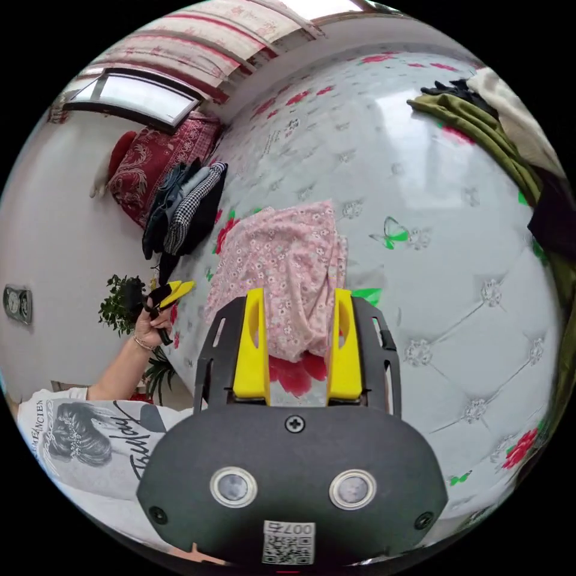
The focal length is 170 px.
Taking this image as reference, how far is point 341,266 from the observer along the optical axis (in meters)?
0.227

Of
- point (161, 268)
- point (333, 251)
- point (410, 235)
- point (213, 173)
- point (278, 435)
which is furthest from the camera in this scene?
point (161, 268)

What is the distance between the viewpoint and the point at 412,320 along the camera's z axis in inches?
6.26

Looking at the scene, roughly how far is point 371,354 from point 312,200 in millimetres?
295

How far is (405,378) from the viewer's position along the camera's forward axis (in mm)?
149

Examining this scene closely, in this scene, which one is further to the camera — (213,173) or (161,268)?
(161,268)

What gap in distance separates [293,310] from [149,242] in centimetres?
62.8

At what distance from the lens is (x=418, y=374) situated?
141mm

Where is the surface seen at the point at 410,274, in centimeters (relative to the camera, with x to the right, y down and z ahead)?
(14.7, -2.2, 16.9)

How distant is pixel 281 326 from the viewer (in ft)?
0.709

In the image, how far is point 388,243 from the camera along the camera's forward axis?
0.191m

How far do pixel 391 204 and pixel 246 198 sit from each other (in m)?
0.405

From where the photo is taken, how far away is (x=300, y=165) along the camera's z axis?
0.329 m

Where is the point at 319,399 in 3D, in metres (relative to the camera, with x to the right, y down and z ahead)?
(0.046, 0.151, 0.209)

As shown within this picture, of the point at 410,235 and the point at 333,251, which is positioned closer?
the point at 410,235

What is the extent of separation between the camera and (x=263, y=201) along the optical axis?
387 mm

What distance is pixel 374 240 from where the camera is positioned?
205 mm

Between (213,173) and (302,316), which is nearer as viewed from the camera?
(302,316)

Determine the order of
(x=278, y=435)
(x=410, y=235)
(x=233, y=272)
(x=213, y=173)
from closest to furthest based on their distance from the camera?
(x=278, y=435) < (x=410, y=235) < (x=233, y=272) < (x=213, y=173)

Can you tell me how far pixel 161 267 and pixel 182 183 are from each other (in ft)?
2.218

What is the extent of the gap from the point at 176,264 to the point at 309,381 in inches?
36.97

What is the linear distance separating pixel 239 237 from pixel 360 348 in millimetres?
309

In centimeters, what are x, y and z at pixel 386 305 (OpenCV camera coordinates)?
(11.9, 1.5, 18.2)
